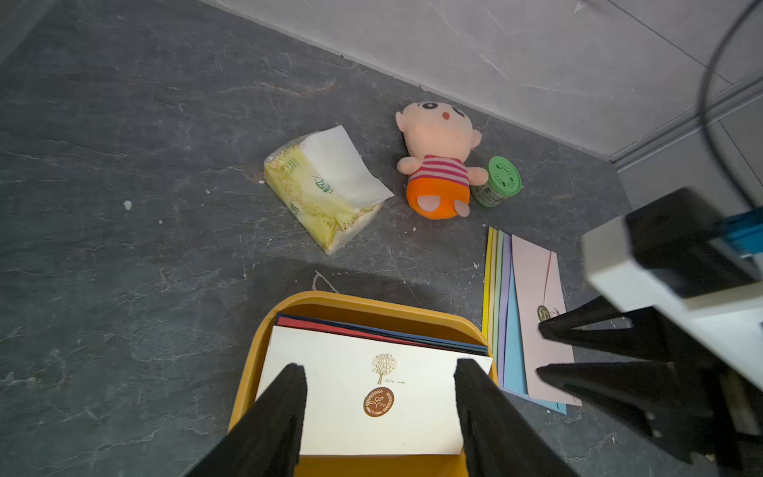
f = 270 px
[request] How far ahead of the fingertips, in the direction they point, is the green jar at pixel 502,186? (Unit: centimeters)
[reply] 34.9 centimeters
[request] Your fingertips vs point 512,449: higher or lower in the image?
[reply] higher
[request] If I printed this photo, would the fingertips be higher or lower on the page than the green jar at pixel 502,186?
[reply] lower
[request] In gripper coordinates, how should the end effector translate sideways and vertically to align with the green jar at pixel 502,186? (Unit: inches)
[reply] right 7.7 inches, then down 1.9 inches
